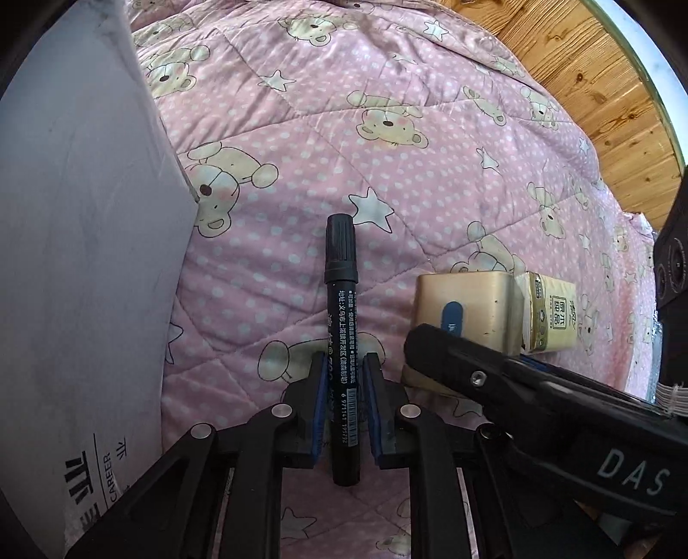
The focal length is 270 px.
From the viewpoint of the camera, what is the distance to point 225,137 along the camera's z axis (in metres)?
0.13

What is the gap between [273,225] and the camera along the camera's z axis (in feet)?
0.41

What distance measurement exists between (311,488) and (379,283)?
0.12 meters

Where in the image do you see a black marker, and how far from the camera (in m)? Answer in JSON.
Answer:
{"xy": [342, 327], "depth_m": 0.115}

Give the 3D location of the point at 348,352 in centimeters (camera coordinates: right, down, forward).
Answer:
(0.2, 2.7, 11.3)

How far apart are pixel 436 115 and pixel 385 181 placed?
95 mm

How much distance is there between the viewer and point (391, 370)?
0.421 ft

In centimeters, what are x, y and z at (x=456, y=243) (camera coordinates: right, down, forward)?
(6.9, -3.0, 15.1)

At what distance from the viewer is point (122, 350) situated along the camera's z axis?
0.06 metres

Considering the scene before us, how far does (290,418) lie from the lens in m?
0.07

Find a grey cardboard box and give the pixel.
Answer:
(86,258)

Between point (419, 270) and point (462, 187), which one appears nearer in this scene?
point (419, 270)

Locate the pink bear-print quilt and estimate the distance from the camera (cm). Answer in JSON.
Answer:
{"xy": [430, 151], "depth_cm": 16.1}

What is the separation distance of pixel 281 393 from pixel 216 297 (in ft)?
0.18

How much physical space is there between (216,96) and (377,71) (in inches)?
5.01

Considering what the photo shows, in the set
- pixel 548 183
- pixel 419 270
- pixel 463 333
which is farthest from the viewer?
pixel 548 183

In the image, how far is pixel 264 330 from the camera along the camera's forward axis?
0.12 m

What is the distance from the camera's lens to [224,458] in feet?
0.20

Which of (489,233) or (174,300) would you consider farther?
(489,233)

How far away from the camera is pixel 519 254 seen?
16.7cm
